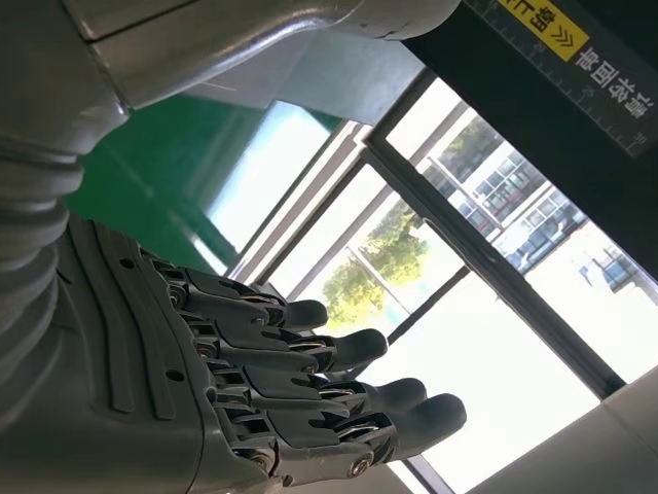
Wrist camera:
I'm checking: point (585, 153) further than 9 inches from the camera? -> Yes
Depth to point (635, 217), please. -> Around 11.9 inches
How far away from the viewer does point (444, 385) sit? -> Around 90.9 inches
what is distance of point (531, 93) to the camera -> Around 12.6 inches
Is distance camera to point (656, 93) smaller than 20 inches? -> Yes
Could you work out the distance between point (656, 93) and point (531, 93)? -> Around 3.2 inches
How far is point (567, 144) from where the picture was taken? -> Around 12.4 inches
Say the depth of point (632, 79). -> Around 11.3 inches
